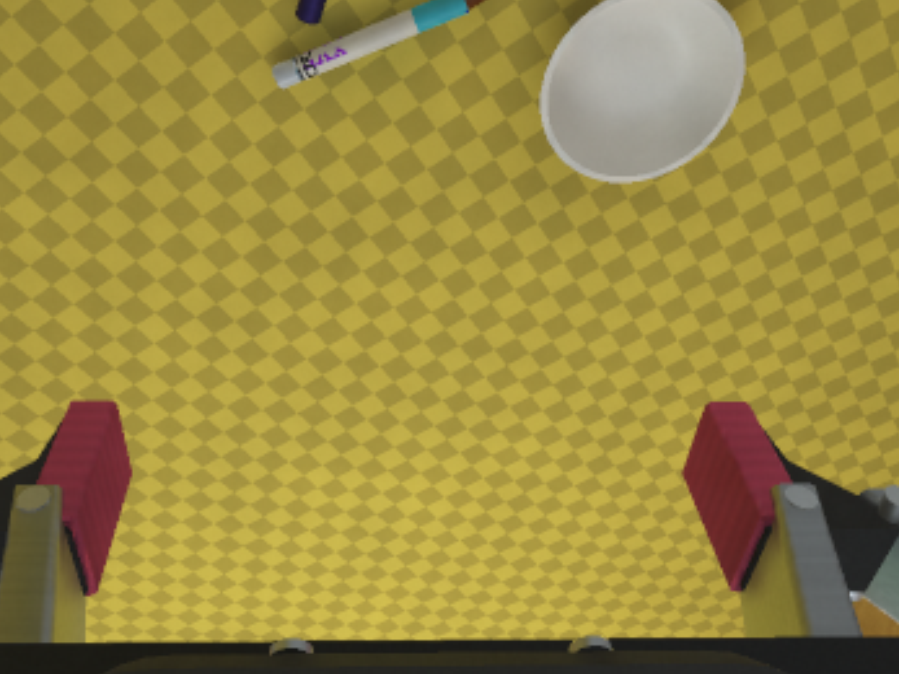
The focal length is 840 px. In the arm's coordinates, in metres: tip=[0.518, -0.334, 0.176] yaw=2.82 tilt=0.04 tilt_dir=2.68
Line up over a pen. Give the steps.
Pen: at (384, 34)
Spot straight below the gripper: (356, 8)
Gap right in the image ~ 0.011 m
Gap up in the image ~ -0.008 m
Image right, in the arm's axes = (cos(yaw), sin(yaw)) = (cos(2.82), sin(2.82)) = (-0.949, 0.316)
Image up, in the arm's axes = (-sin(yaw), cos(yaw)) = (-0.316, -0.949)
Move = gap right * image right + gap up * image up = 0.011 * (-0.949, 0.316) + (-0.008) * (-0.316, -0.949) = (-0.008, 0.011) m
Goal = tip + move = (0.518, -0.334) + (-0.008, 0.011) = (0.510, -0.323) m
Length of the move = sqrt((-0.008)**2 + 0.011**2) = 0.014 m
Lined up before moving (within 0.02 m)? 0.014 < 0.02, so yes
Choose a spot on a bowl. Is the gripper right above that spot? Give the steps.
Bowl: at (643, 84)
Spot straight below the gripper: (356, 8)
Gap right in the image ~ 0.126 m
Gap up in the image ~ -0.031 m
Image right, in the arm's axes = (cos(yaw), sin(yaw)) = (cos(2.82), sin(2.82)) = (-0.949, 0.316)
Image up, in the arm's axes = (-sin(yaw), cos(yaw)) = (-0.316, -0.949)
Move = gap right * image right + gap up * image up = 0.126 * (-0.949, 0.316) + (-0.031) * (-0.316, -0.949) = (-0.110, 0.069) m
Goal = tip + move = (0.518, -0.334) + (-0.110, 0.069) = (0.408, -0.265) m
Length of the move = sqrt((-0.110)**2 + 0.069**2) = 0.130 m
Lined up (within 0.02 m)? 0.130 >= 0.02, so no
